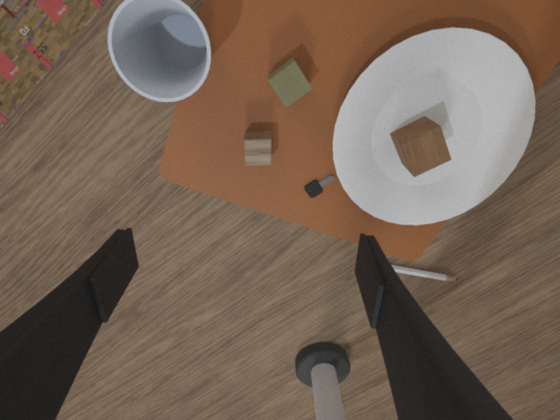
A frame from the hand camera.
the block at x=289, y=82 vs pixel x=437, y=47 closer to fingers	The block at x=289, y=82.
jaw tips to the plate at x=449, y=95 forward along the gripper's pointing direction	305 mm.
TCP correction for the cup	111 mm to the left / 45 mm up.
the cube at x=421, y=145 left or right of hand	Right.
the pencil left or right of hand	Right.
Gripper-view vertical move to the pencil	Down.
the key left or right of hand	Right.
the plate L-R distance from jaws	198 mm to the right.
